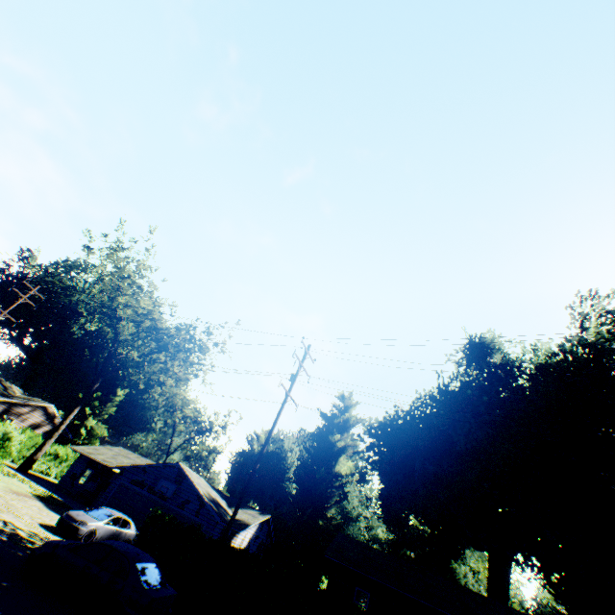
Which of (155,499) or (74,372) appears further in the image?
(74,372)

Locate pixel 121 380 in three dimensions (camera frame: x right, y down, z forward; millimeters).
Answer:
(-37547, 14650, 62094)

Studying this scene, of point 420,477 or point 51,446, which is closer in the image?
point 420,477

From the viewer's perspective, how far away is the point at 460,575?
51.6 m

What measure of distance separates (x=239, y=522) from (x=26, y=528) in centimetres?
1685

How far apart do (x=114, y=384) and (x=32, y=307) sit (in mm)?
21341

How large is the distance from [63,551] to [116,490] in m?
18.8

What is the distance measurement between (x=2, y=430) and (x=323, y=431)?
1241 inches

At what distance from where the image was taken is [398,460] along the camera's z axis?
1272 inches

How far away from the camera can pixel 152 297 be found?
4131cm

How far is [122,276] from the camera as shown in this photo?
3734 cm

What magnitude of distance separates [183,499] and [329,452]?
21.3 meters

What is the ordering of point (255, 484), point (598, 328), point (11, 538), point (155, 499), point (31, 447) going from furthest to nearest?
point (255, 484)
point (31, 447)
point (598, 328)
point (155, 499)
point (11, 538)

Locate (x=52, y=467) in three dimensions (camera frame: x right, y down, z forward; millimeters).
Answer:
(-30491, 19121, 36750)

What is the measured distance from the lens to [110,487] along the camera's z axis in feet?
83.4

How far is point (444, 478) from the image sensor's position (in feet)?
91.1

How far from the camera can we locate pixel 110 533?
1719cm

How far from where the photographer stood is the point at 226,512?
84.7 ft

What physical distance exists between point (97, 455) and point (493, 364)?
4222 centimetres

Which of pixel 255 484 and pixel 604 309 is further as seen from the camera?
pixel 255 484

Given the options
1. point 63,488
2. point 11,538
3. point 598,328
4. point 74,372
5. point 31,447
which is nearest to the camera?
point 11,538

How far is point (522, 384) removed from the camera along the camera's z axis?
31.8 metres

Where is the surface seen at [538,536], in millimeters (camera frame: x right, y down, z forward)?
(16840, 16700, 22406)
